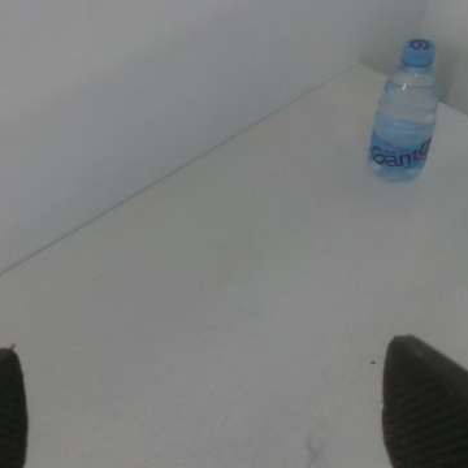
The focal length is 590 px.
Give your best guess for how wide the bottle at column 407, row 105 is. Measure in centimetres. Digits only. 6.2
